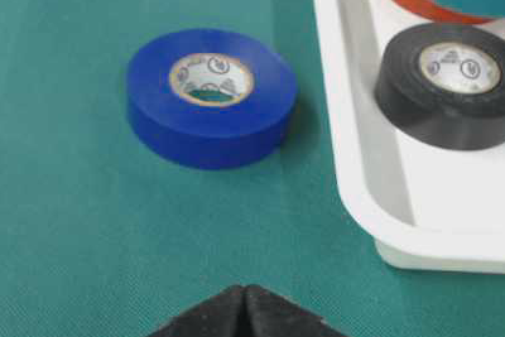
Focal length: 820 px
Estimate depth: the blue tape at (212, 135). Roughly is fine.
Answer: 13 inches
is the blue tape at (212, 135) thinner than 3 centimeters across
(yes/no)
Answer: no
